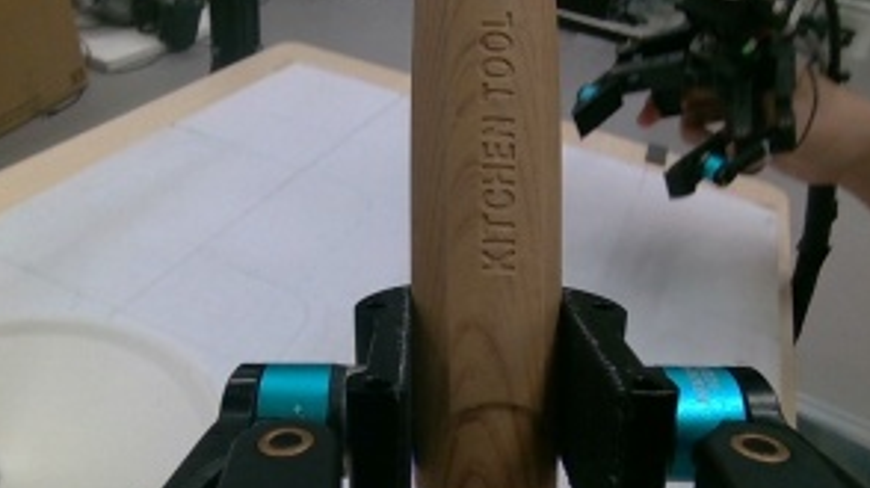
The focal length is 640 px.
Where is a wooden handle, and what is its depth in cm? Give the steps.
Pixel: (486, 143)
Edge pixels: (412, 245), (557, 245)
Apparent size = 557 - 412 = 145 px
Real size ≈ 2.2 cm
Distance = focal length · real size / apparent size = 640 · 2.2 / 145 = 9.7 cm
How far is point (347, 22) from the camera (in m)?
2.94
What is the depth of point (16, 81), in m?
1.76
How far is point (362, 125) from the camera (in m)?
0.60
